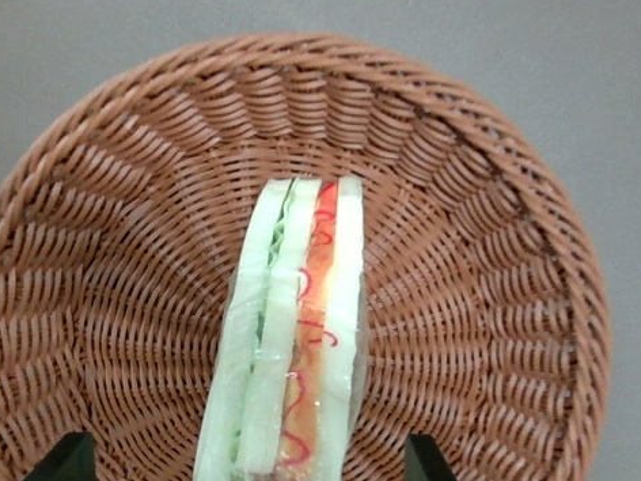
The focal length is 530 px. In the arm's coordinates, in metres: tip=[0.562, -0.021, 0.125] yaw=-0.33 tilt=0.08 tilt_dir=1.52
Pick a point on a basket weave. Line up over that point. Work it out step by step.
Basket weave: pixel (103, 260)
Where the gripper would land: (255, 435)
Offset right in the image ≈ -0.089 m
Offset up in the image ≈ 0.050 m
Image right, in the arm's axes = (cos(yaw), sin(yaw)) = (cos(-0.33), sin(-0.33)) = (0.946, -0.324)
Image up, in the arm's axes = (-sin(yaw), cos(yaw)) = (0.324, 0.946)
Move = offset right × image right + offset up × image up = -0.089 × (0.946, -0.324) + 0.050 × (0.324, 0.946) = (-0.068, 0.076) m
Goal = tip + move = (0.562, -0.021) + (-0.068, 0.076) = (0.494, 0.055) m
Distance to move = √((-0.068)² + 0.076²) = 0.102 m
Already lined up (within 0.02 m)? 0.102 ≥ 0.02, so no
